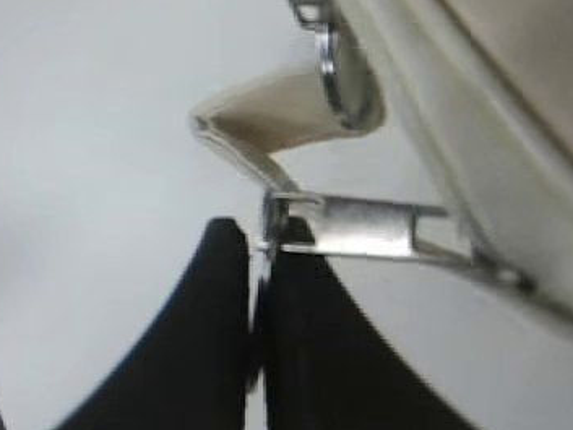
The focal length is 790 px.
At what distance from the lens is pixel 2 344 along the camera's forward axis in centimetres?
21.8

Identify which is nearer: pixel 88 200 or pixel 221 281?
pixel 221 281

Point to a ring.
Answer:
[330,72]

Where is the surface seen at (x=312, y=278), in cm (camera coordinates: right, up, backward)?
(0.3, -0.8, -10.0)

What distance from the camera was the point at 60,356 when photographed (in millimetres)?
210

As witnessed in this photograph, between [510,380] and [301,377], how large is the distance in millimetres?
101

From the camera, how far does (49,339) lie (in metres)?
0.21

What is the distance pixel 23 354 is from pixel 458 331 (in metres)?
0.11

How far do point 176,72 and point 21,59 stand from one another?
0.182 ft

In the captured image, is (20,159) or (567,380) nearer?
(567,380)

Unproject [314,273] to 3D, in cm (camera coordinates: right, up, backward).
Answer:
(0.3, -0.7, -10.2)

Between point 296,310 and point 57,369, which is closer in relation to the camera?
point 296,310

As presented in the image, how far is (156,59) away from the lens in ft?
0.71

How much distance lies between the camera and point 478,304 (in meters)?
0.18

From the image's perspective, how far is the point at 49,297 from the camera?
215mm

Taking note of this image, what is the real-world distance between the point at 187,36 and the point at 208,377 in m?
0.15

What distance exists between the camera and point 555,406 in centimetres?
16.6

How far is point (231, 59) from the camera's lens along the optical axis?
0.21 meters
